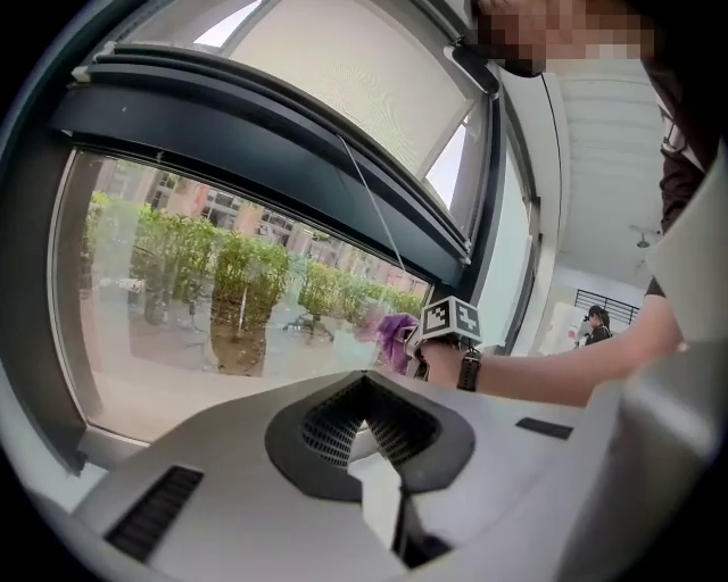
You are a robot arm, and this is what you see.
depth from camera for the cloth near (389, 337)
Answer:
40.8 centimetres
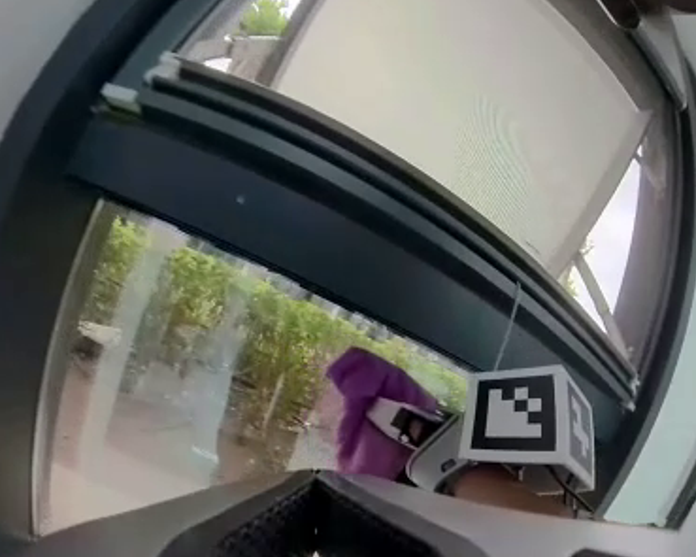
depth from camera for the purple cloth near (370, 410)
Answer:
28.1 centimetres
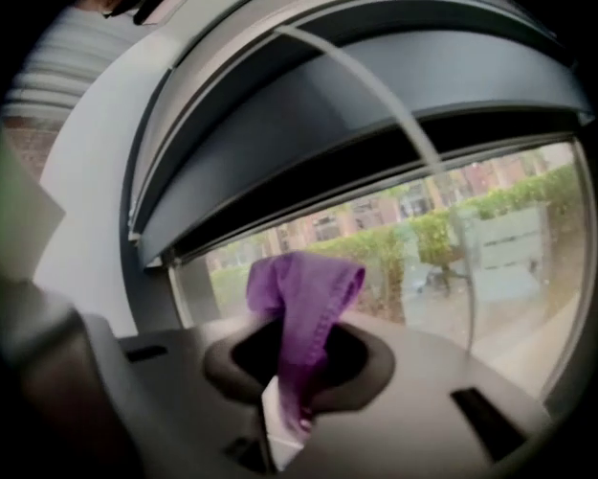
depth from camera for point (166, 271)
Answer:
28.3 centimetres
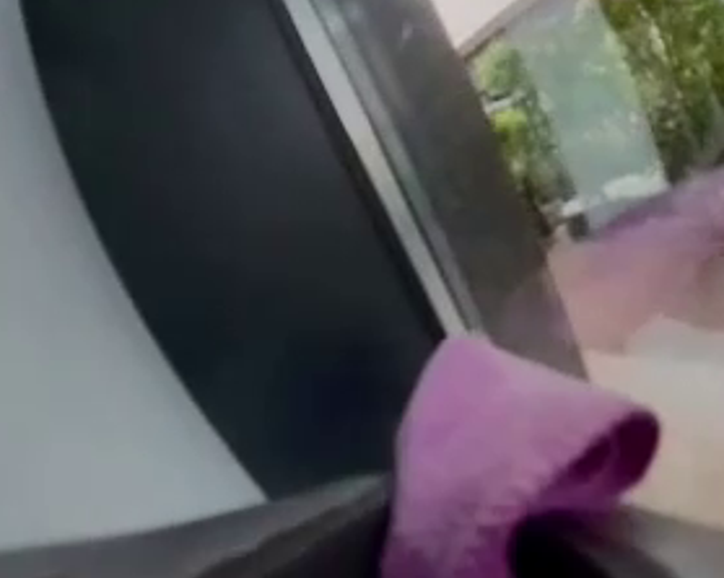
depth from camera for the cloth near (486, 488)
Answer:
7.6 centimetres
